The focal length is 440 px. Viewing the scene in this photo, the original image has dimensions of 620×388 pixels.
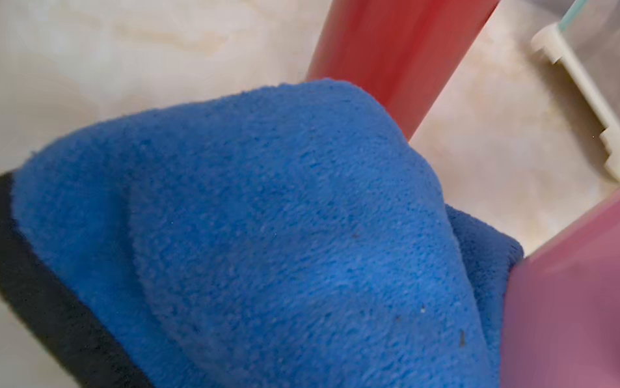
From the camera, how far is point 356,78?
20.6 cm

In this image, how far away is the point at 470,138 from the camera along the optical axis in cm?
32.2

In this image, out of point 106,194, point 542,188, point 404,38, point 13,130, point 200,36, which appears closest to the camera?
point 106,194

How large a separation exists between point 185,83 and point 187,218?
20.2 cm

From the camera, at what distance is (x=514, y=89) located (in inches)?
14.94

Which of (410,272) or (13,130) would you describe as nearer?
(410,272)

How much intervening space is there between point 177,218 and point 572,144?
393mm

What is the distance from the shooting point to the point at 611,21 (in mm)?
345

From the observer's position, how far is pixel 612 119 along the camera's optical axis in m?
0.34

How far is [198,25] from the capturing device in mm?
293

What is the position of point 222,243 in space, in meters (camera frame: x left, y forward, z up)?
(0.013, 0.075, -0.007)

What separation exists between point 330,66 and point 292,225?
154mm

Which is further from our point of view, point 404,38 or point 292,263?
point 404,38

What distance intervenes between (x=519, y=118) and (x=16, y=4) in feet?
1.08

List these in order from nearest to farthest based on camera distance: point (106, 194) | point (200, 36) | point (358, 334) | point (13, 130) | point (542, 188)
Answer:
1. point (358, 334)
2. point (106, 194)
3. point (13, 130)
4. point (200, 36)
5. point (542, 188)

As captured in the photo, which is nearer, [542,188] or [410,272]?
[410,272]

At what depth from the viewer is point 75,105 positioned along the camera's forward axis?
241 mm

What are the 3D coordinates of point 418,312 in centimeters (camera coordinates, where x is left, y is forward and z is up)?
(-1.8, 6.9, -1.8)

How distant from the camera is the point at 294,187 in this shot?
0.258 feet

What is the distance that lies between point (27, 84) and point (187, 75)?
66 mm

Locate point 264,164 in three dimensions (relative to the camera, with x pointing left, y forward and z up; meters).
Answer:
(0.007, 0.080, 0.005)

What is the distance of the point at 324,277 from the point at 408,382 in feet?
0.06

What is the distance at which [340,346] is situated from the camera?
0.06m
